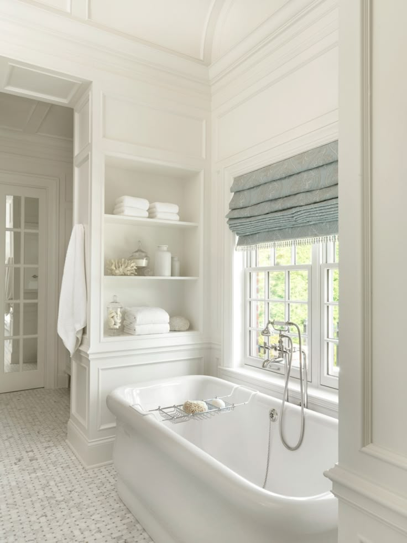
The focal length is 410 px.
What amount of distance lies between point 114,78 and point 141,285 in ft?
5.12

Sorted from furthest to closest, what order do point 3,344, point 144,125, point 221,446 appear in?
point 3,344, point 144,125, point 221,446

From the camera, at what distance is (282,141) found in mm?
2629

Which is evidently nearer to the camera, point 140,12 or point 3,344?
point 140,12

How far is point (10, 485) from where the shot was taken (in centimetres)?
250

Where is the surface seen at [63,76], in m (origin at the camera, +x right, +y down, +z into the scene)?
(-0.95, -1.32, 2.76)

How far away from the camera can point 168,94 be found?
125 inches

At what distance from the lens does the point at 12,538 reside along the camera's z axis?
2002 mm

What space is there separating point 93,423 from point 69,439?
48 centimetres

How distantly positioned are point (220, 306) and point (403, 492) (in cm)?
242

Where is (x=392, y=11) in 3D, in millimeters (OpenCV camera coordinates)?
(407, -559, 875)

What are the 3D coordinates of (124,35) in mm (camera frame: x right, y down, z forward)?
(-563, -1675, 2883)

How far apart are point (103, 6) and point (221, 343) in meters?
2.53

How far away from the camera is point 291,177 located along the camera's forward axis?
2.51m

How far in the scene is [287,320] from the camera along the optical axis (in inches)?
109

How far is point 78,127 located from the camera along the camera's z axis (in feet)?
10.3

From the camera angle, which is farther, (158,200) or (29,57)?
(158,200)

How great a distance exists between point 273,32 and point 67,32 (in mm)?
1357

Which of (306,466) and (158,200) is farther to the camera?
(158,200)

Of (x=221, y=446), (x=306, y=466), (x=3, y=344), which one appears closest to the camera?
(x=306, y=466)

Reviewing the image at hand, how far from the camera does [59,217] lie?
4.75 meters

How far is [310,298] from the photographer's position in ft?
8.34

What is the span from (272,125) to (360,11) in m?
1.84
